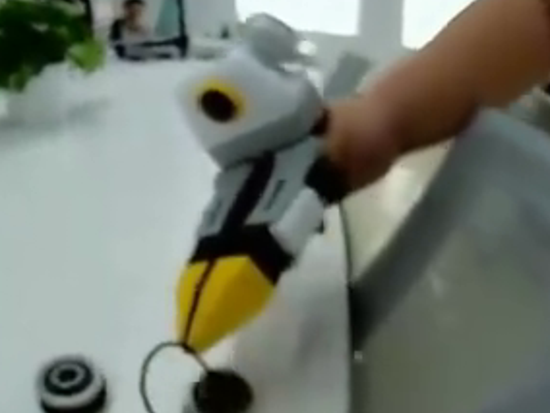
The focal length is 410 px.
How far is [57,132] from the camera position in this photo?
0.698 m

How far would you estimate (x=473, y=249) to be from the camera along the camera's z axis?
10.57 inches

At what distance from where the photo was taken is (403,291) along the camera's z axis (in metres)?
0.319

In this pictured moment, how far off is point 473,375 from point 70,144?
66.0 cm

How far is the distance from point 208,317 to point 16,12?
0.774 metres

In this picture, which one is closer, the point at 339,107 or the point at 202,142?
the point at 202,142

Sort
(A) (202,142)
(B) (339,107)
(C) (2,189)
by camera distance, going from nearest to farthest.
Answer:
(A) (202,142) → (B) (339,107) → (C) (2,189)

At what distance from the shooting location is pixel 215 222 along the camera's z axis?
0.233 metres

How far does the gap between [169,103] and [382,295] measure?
75.7 centimetres

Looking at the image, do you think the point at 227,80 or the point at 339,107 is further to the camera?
the point at 339,107

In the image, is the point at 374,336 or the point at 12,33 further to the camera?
the point at 12,33

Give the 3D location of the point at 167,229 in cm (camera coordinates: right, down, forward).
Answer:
(-10.8, 2.3, 40.4)

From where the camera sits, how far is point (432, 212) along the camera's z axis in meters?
0.314

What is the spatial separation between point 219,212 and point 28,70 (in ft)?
2.150

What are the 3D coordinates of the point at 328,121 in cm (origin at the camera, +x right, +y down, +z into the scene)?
(3.6, -5.4, 26.1)

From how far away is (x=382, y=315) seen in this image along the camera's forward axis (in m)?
0.329

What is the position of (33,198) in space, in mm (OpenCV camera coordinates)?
(-292, -17, 444)

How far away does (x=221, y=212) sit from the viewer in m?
0.238

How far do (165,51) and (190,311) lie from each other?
2053 mm

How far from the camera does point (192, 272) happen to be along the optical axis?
0.680 ft

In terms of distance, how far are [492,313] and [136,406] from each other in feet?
0.752

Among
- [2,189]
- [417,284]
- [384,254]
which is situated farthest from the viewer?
[2,189]

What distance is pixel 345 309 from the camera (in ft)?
1.076
